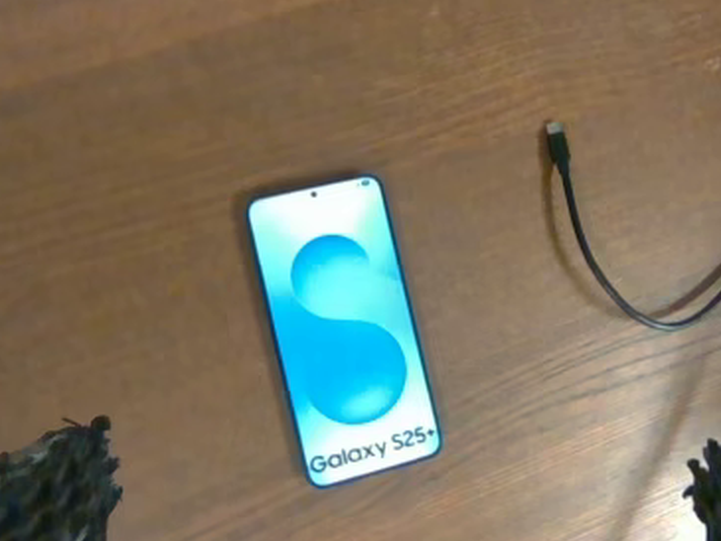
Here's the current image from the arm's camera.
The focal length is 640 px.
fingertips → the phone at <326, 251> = 256 mm
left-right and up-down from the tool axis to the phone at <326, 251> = left: 49 mm, down: 84 mm
